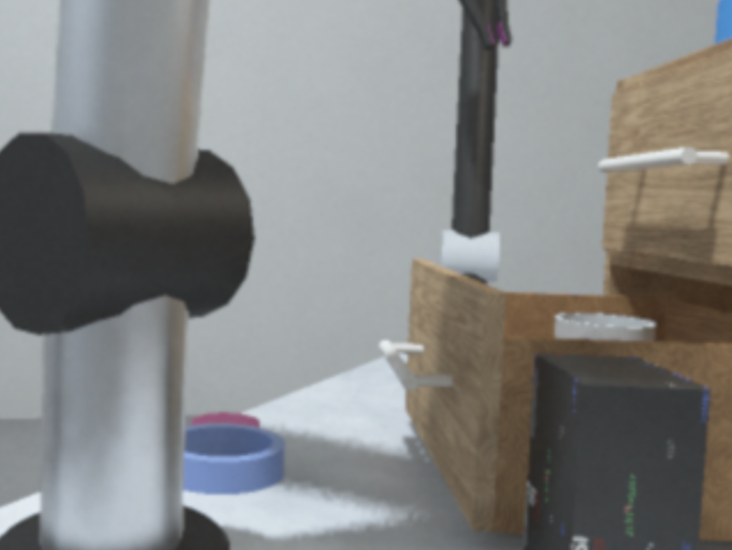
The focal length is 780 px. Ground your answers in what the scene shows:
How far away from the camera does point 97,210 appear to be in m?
0.310

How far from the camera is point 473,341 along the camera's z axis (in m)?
0.491

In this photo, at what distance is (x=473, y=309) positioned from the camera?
0.493m

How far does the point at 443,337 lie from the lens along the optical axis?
0.583 m

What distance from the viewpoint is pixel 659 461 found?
1.265 ft

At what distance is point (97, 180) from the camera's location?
31.5cm

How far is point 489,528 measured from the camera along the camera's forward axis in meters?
0.477

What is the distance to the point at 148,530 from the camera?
358 mm
